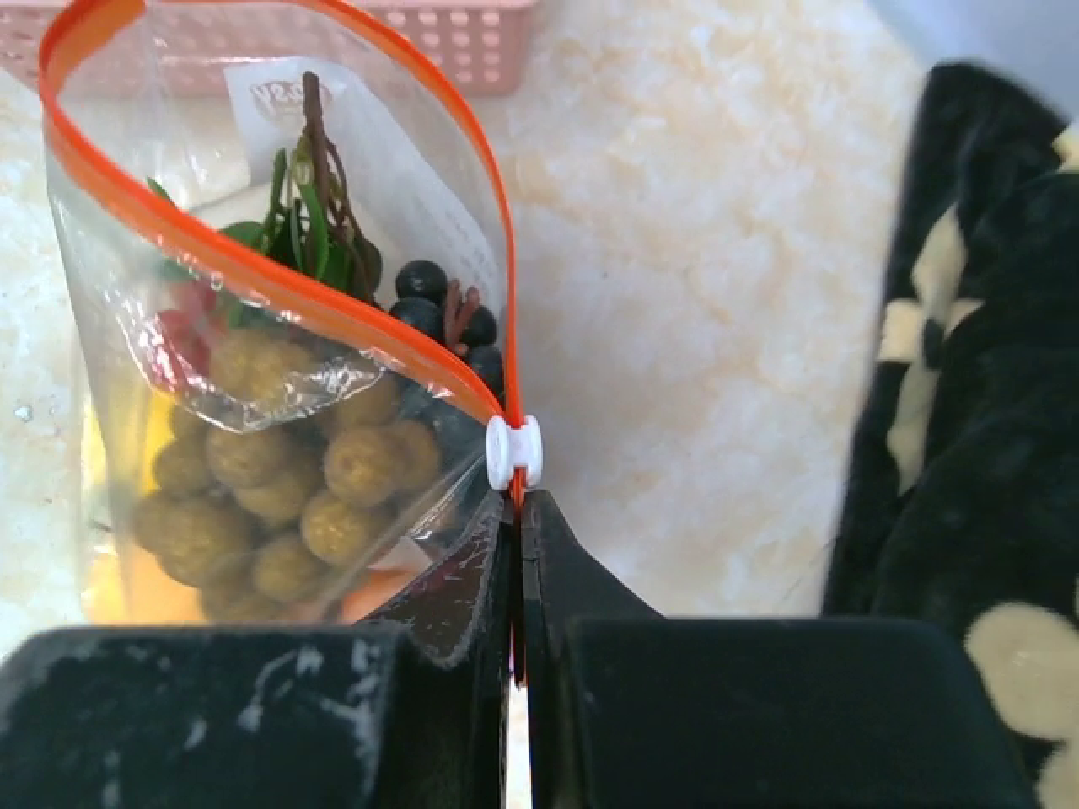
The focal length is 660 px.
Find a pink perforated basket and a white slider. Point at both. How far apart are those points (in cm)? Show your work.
Pink perforated basket: pixel (477, 41), depth: about 32.7 cm
White slider: pixel (515, 450), depth: about 13.7 cm
Offset in the image plane: about 19.4 cm
Depth offset = 32.7 - 13.7 = 19.0 cm
Straight-line distance = sqrt(offset in the image plane^2 + depth offset^2) = sqrt(19.4^2 + 19.0^2) = 27.2 cm
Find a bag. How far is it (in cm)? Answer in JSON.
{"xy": [282, 214], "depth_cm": 21.4}
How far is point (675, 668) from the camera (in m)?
0.032
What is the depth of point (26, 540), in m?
0.332
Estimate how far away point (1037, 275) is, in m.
0.301
